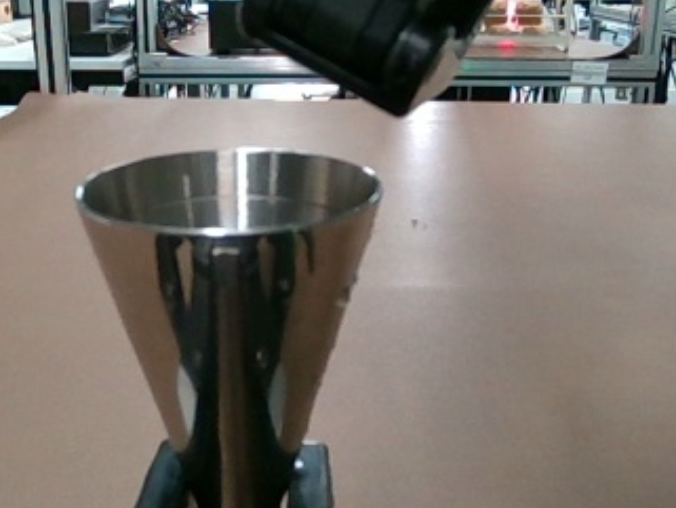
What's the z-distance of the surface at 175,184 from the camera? Looks like 137 millimeters.
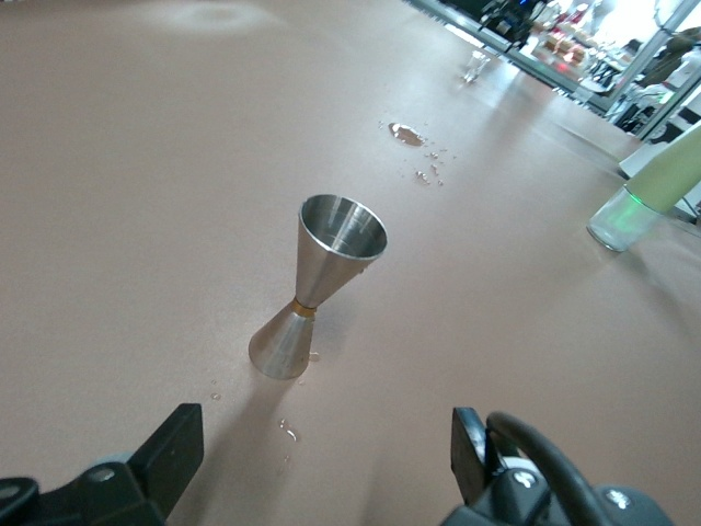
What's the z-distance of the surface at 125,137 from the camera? Looks like 379 millimeters.
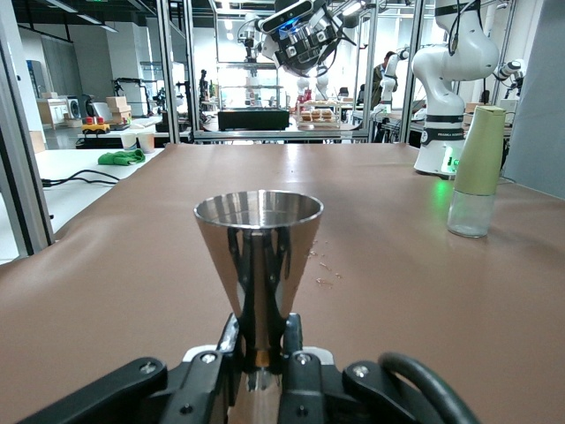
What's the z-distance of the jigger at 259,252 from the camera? Looks like 107 millimeters.
